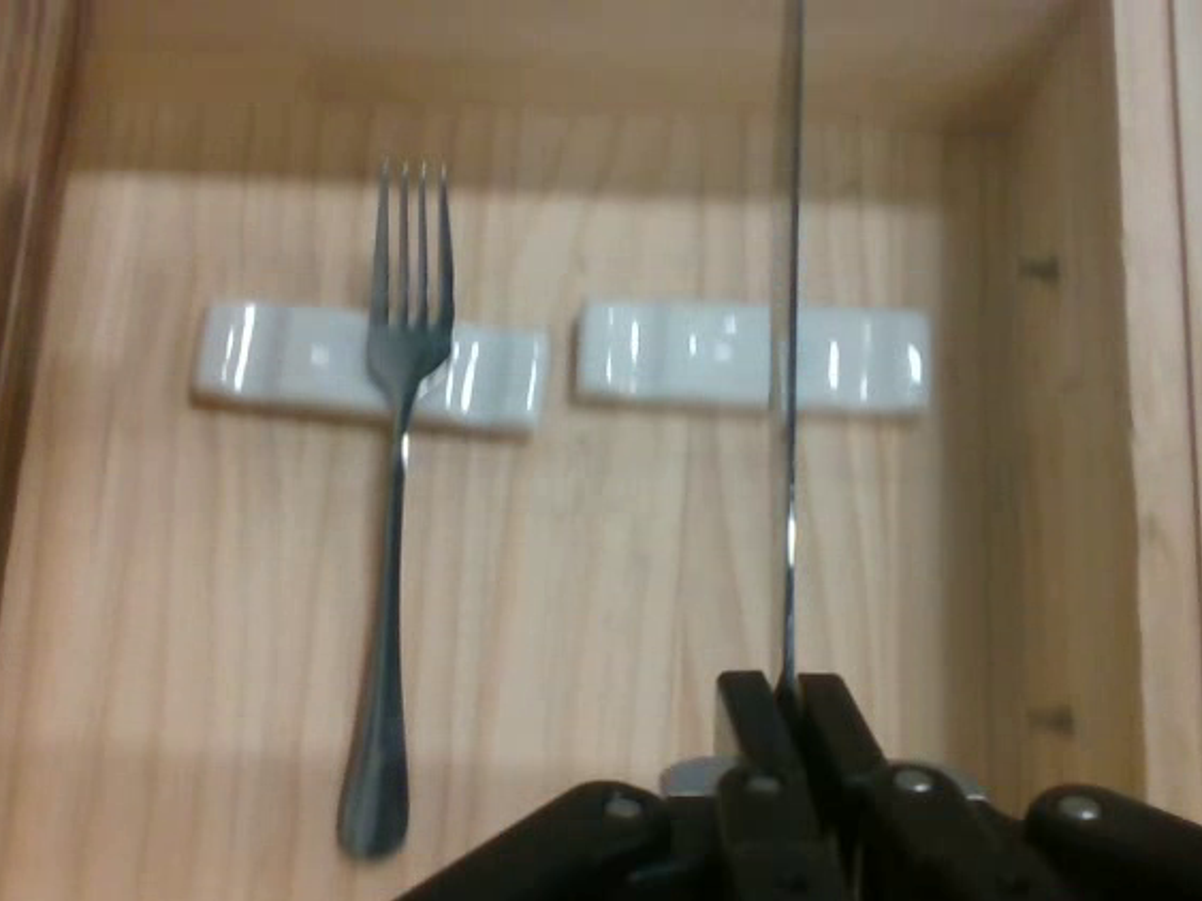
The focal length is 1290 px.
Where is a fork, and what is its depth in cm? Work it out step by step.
Location: (408, 342)
Edge pixels: (373, 858), (422, 168)
Size in pixels = sqrt((422 - 373)**2 + (858 - 168)**2) = 692 px
Physical size ~ 22.7 cm
Distance = focal length * physical size / size in pixels = 1290 * 22.7 / 692 = 42.3 cm
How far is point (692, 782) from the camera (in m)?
0.148
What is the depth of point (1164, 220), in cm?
34.2
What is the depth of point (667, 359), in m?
0.423
